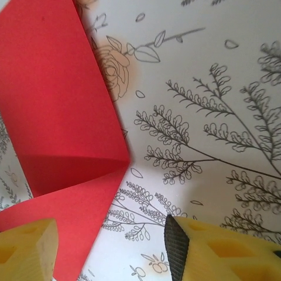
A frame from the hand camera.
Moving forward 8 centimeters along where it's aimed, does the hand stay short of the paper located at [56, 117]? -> no
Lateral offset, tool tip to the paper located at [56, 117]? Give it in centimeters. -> left by 3
